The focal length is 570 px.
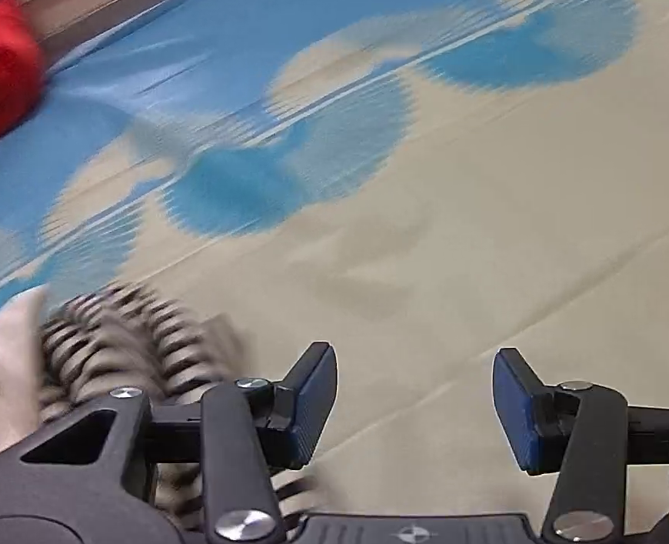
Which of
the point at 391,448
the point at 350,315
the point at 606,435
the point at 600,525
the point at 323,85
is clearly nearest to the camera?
the point at 600,525

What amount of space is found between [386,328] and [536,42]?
1.182ft

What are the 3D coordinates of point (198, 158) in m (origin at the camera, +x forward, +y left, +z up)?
(0.550, 0.136, 0.109)

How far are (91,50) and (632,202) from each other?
98.9cm

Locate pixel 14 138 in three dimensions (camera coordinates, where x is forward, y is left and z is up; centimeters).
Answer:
(79.9, 51.7, 19.7)

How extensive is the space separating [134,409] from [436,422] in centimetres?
22.6

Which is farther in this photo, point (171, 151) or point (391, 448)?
point (171, 151)

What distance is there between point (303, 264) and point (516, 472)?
0.209m

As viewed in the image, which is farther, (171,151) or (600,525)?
(171,151)

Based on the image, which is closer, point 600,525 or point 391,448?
point 600,525

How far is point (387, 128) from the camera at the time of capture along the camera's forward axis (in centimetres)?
48.7

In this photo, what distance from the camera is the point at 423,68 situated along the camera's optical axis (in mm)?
542

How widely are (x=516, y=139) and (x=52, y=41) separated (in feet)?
3.826

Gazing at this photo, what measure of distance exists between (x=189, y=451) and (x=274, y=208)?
0.375 meters

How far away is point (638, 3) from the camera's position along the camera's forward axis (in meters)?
0.528

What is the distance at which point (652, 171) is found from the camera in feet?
1.169

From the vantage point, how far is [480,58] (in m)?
0.527

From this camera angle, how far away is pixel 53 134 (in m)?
0.743

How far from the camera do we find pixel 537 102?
44.9cm

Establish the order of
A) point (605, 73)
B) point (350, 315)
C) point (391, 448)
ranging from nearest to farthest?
1. point (391, 448)
2. point (350, 315)
3. point (605, 73)

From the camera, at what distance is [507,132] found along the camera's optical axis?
0.434m

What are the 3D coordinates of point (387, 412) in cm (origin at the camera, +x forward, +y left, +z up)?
(30.3, -2.7, -7.6)

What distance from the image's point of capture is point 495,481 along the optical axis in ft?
0.844
